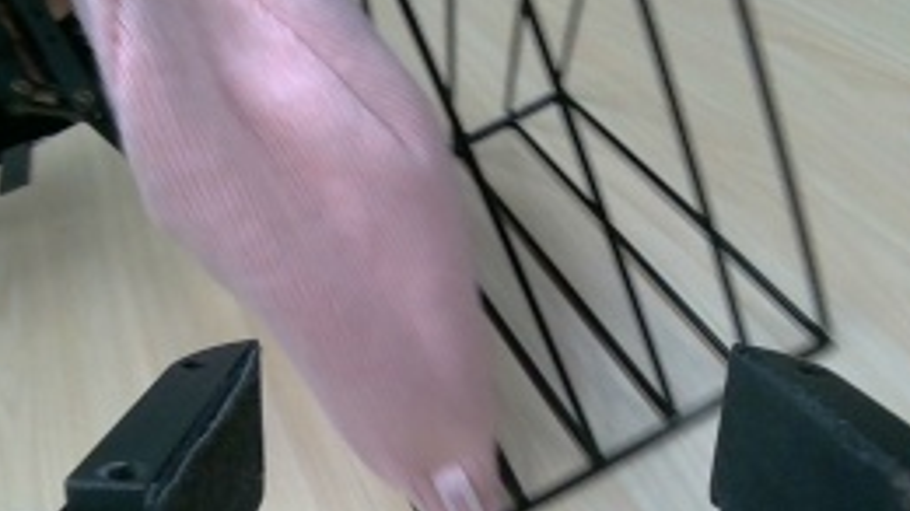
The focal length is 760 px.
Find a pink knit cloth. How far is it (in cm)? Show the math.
Pixel: (288, 159)
Opposite edges: (213, 269), (427, 105)
Size in the image = sqrt((427 - 213)^2 + (269 - 105)^2) = 270 px
Real size: about 6.4 cm
Depth = focal length * real size / size in the image = 760 * 6.4 / 270 = 18.0 cm
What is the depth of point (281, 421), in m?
0.320
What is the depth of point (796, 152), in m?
0.332
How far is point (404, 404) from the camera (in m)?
0.213
